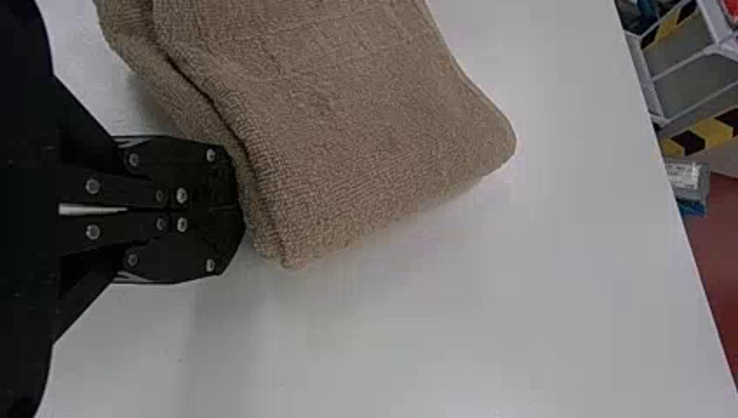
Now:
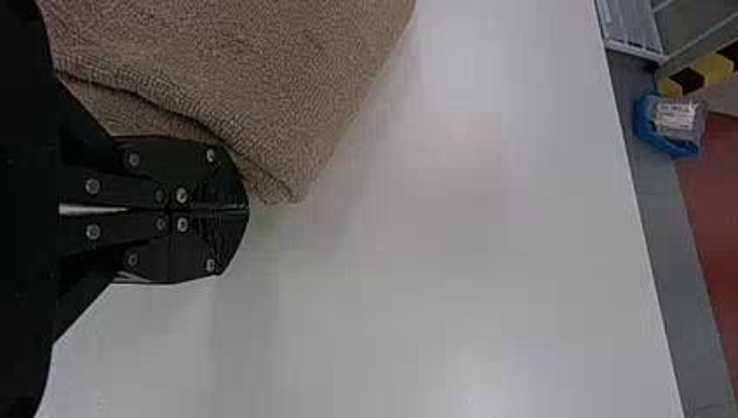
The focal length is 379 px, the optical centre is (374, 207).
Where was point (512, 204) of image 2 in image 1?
[584, 268]
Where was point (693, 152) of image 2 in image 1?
[700, 211]
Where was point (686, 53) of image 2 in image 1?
[686, 117]
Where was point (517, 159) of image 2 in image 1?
[585, 224]
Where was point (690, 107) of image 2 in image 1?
[693, 167]
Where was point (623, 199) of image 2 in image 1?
[683, 265]
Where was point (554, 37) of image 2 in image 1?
[606, 109]
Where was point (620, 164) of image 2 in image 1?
[676, 231]
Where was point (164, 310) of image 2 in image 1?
[279, 370]
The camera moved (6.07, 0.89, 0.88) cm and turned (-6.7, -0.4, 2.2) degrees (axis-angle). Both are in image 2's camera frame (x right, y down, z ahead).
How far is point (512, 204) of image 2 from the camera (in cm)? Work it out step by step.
In image 1: (584, 268)
Lens distortion: small
Without the rotation = (584, 268) rotated by (6.7, 0.4, -2.2) degrees = (587, 215)
Disparity in x = 587 - 512 = 75 px
Pixels from centre = 587 - 374 = 213 px
Depth = (focal length * move right - pixels from centre * move ahead) / disparity = (379 * 6.07 - 213 * 0.88) / 75 = (2300.53 - 187.44) / 75 = 2113.09 / 75 = 28.2 cm
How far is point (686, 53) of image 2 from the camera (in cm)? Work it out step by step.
In image 1: (686, 117)
Lens distortion: small
Without the rotation = (686, 117) rotated by (6.7, 0.4, -2.2) degrees = (698, 55)
Disparity in x = 698 - 686 = 12 px
Pixels from centre = 698 - 374 = 324 px
Depth = (focal length * move right - pixels from centre * move ahead) / disparity = (379 * 6.07 - 324 * 0.88) / 12 = (2300.53 - 285.12) / 12 = 2015.41 / 12 = 168.0 cm
